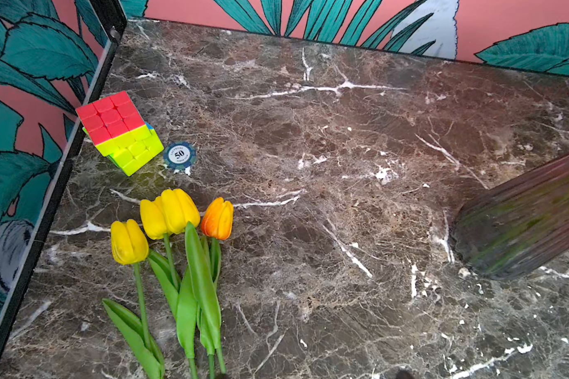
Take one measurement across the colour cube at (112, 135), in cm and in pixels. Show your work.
Actual size: about 5.5 cm
Edge pixels: (96, 147), (139, 115)
Size in pixels = sqrt((139 - 96)^2 + (147 - 115)^2) = 54 px
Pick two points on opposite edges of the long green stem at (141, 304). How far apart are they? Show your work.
Actual size: about 8.6 cm
Edge pixels: (134, 263), (149, 349)
Size in pixels = sqrt((149 - 134)^2 + (349 - 263)^2) = 87 px
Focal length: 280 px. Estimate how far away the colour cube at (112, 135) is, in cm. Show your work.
Distance from the camera = focal length * actual size / size in pixels = 280 * 5.5 / 54 = 28.5 cm
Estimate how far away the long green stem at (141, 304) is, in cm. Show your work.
Distance from the camera = focal length * actual size / size in pixels = 280 * 8.6 / 87 = 27.7 cm
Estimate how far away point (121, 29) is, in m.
0.47
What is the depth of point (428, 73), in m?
0.49
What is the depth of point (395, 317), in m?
0.32
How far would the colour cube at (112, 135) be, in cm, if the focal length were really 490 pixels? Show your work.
Distance from the camera = focal length * actual size / size in pixels = 490 * 5.5 / 54 = 49.9 cm
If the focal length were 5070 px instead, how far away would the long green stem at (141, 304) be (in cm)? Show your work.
Distance from the camera = focal length * actual size / size in pixels = 5070 * 8.6 / 87 = 501.2 cm
